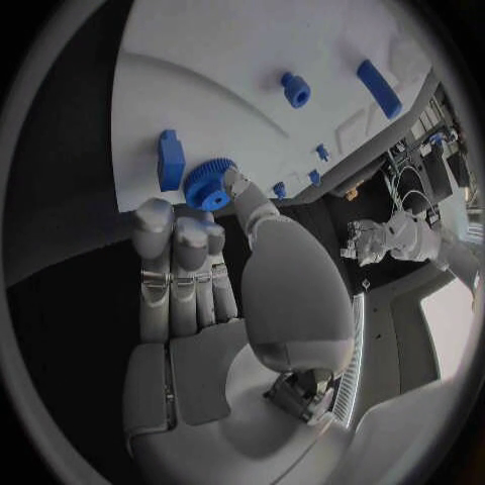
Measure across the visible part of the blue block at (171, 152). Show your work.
Physical span ≈ 3.2 cm
Endpoints: (171, 129), (171, 190)
Span in pixels = 190 - 129 = 61 px
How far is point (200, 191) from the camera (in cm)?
12.1
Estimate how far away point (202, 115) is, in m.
0.07
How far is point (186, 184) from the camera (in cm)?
11.7
